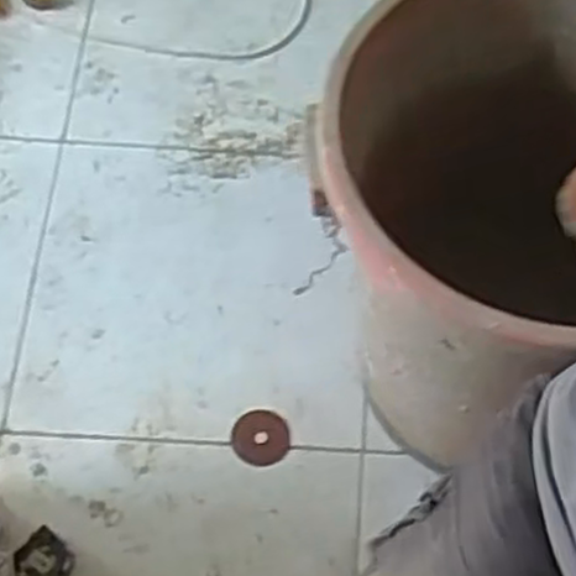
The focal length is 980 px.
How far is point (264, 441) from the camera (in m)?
1.349
